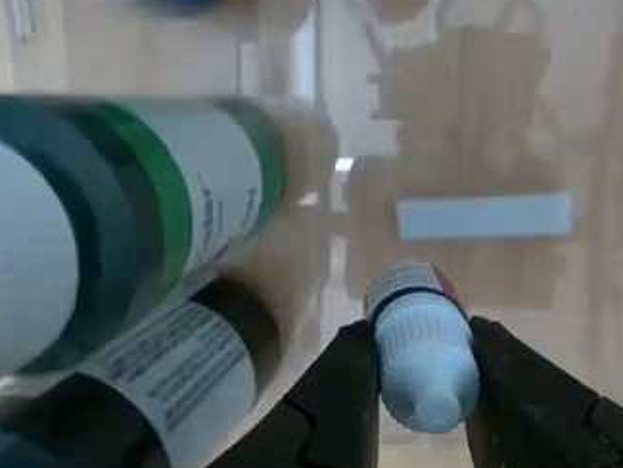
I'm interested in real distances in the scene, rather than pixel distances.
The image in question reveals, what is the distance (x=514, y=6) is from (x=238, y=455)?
10.2 cm

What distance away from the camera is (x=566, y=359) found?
0.450 ft

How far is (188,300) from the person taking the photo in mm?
138

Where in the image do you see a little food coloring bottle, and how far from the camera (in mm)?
[420,357], 89 mm

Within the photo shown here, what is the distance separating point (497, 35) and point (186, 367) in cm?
9.0

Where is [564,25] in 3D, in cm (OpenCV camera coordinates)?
(5.1, -4.2, 12.1)

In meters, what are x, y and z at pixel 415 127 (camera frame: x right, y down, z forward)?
(0.022, -0.023, 0.131)

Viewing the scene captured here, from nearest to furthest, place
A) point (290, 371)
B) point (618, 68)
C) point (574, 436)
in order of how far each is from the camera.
point (574, 436), point (618, 68), point (290, 371)

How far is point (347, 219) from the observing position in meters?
0.138

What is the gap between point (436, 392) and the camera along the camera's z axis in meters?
0.086

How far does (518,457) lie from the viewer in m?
0.072

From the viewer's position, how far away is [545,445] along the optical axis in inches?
2.52

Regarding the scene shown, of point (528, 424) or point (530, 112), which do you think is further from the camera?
point (530, 112)

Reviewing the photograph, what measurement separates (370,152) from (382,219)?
15 millimetres

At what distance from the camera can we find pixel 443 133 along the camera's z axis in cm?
13.0

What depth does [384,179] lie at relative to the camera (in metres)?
0.134

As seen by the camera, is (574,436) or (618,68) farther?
(618,68)

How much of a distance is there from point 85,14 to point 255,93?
4.1cm
